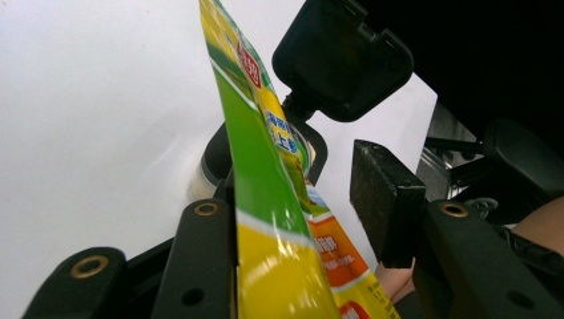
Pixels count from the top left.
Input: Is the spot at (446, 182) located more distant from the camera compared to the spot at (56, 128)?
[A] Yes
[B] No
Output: A
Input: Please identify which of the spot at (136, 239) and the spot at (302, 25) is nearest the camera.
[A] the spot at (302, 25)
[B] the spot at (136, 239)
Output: A
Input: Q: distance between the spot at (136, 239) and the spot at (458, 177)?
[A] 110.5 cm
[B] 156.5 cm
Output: B
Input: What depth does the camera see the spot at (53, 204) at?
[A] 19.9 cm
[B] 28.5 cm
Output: A
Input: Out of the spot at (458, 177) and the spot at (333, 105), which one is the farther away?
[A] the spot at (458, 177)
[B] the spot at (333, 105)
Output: A
